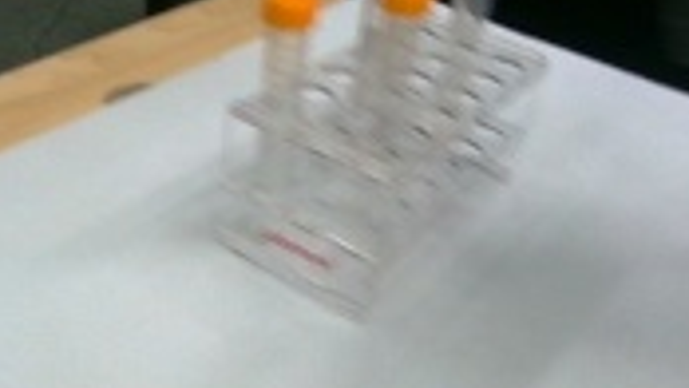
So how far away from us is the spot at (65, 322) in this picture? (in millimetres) Along the camera's viewing axis, the spot at (65, 322) is 337 millimetres out.
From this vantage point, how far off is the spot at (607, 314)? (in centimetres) Relative to the camera, the spot at (607, 314) sits at a depth of 39.5 centimetres.
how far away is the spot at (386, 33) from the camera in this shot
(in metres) The range from the camera to the spot at (386, 33) is 0.370 metres.
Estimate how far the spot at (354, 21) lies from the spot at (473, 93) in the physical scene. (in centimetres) distance from the spot at (473, 93) to the spot at (354, 21) is roughly 24.8 centimetres
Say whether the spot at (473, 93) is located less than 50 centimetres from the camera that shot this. Yes
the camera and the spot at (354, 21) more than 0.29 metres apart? Yes
